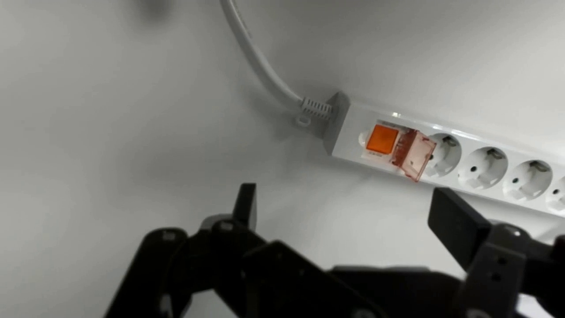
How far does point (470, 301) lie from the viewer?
74 millimetres

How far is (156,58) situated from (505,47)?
284 mm

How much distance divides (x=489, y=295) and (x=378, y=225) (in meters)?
0.26

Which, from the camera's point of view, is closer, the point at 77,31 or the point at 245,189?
the point at 245,189

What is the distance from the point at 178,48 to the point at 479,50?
0.24 metres

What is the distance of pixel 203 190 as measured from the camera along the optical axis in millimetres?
312

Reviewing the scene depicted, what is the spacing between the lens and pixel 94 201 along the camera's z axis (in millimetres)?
315

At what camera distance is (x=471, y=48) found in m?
0.27

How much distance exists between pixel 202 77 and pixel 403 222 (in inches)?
9.38

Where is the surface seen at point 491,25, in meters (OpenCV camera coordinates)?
(0.165, -0.108, 0.258)

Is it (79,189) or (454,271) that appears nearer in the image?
(79,189)

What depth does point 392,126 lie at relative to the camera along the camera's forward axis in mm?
254

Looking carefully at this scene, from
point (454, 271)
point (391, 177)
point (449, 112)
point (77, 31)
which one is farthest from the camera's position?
point (454, 271)

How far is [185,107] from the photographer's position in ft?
0.92

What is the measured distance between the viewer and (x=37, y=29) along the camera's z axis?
25.4 centimetres

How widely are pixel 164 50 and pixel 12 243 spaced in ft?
0.85

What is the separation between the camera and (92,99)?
0.907ft

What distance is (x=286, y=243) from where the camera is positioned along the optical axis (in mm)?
338

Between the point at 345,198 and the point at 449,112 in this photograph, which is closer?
the point at 449,112

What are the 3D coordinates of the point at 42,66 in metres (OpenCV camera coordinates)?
(-0.198, -0.077, 0.265)

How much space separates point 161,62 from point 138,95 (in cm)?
3.6

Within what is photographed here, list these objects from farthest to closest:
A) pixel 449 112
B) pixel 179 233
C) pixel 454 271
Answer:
pixel 454 271, pixel 449 112, pixel 179 233

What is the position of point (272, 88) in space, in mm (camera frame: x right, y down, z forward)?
(-10, -61, 275)
